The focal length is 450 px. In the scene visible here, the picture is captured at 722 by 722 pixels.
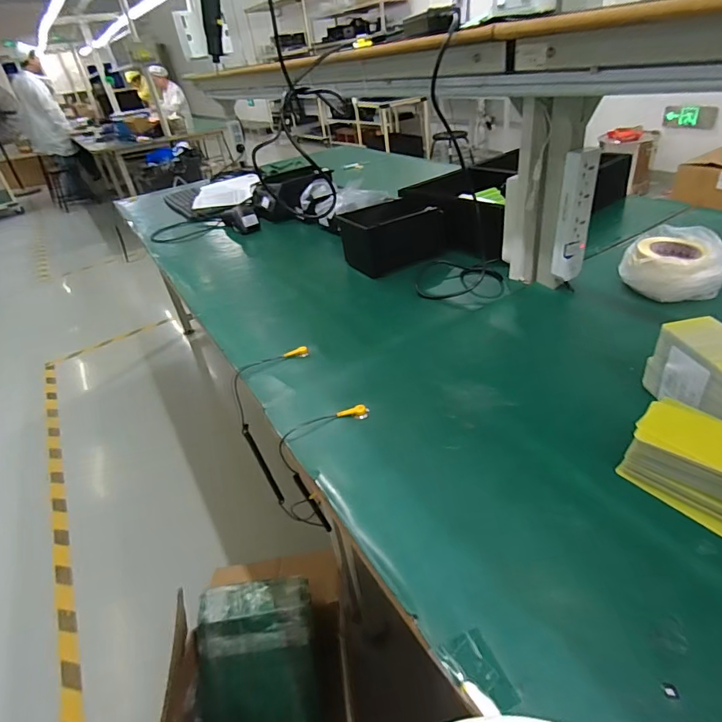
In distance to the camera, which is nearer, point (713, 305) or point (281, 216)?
point (713, 305)

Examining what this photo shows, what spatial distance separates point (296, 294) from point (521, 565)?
68.9 cm

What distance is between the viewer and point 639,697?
0.35 metres

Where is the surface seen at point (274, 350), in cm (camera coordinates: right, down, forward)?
(-14.8, -2.0, 77.6)

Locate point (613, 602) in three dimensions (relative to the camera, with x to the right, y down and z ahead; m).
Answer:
(0.226, 0.215, 0.402)

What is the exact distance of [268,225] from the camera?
4.704 feet

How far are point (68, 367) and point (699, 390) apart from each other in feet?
8.69

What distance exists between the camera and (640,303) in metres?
0.77

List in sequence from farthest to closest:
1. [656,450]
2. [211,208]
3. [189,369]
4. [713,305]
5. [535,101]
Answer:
1. [189,369]
2. [211,208]
3. [713,305]
4. [535,101]
5. [656,450]

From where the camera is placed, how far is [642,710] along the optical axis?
33.8cm

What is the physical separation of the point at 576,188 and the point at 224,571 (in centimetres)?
108.2

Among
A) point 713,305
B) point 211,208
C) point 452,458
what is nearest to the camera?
point 452,458

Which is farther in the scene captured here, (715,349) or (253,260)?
(253,260)

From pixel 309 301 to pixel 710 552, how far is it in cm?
72.8

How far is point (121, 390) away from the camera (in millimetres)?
2143

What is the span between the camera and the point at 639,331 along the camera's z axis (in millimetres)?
704

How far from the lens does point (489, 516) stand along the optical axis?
500 millimetres

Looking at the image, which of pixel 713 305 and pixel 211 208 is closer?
pixel 713 305

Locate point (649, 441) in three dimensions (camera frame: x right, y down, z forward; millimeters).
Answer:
(294, 81, 448)

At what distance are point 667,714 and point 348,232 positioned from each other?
0.91m

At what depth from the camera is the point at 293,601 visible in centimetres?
90.9

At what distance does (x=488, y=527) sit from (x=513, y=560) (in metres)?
0.04

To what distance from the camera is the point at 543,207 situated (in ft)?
2.55
